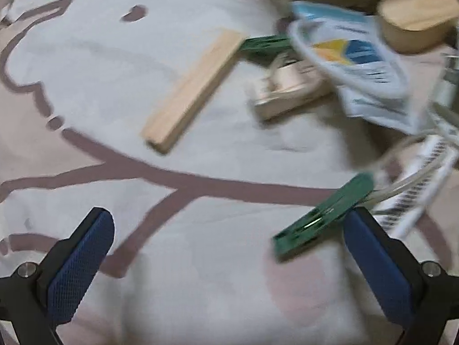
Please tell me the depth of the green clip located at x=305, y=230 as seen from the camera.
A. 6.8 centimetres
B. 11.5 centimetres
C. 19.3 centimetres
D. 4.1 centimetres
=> B.
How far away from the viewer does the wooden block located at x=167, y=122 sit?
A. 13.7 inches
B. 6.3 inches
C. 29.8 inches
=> B.
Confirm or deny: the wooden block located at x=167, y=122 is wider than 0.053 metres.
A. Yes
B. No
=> B.
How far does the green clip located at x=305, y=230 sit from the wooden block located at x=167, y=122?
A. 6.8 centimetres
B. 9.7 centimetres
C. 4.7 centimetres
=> B.
